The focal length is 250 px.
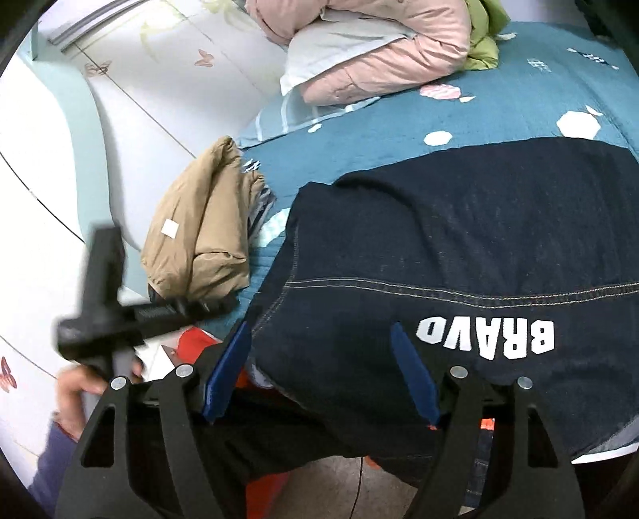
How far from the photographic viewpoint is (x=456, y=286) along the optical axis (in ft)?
0.489

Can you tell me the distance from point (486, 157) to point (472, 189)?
5.4 centimetres

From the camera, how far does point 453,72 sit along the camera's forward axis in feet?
1.088

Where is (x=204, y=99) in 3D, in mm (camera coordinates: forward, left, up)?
(625, 381, 537)

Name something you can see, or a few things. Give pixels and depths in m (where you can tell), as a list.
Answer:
- folded tan garment (204, 235): 0.319 m
- white pillow (327, 48): 0.405 m
- teal quilt (499, 116): 0.245 m
- pink padded jacket (383, 51)

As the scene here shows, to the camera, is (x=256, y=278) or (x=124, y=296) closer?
(x=256, y=278)

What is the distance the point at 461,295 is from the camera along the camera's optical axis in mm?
145

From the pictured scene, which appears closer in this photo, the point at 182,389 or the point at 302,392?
the point at 182,389

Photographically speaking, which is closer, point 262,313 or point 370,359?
point 370,359

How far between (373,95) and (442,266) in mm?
484

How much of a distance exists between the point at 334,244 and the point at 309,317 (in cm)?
7.6

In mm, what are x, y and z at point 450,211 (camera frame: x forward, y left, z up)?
(172, -104, 39)

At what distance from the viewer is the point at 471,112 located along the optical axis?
11.11 inches

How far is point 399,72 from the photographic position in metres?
0.378

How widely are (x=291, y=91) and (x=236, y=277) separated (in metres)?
0.592

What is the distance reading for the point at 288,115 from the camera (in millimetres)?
619

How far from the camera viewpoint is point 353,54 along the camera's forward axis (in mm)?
391

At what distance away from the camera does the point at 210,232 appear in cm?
32.0
